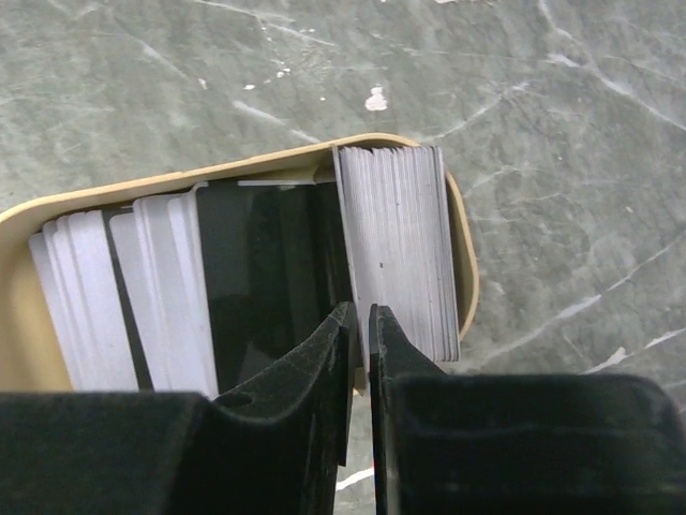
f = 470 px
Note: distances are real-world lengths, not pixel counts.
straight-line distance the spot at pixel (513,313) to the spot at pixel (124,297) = 19.3 centimetres.
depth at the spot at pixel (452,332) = 18.4 centimetres.
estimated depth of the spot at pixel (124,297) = 19.1 centimetres.
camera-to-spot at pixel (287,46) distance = 22.6 centimetres.
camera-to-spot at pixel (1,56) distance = 20.2 centimetres.
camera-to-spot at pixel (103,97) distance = 21.0 centimetres.
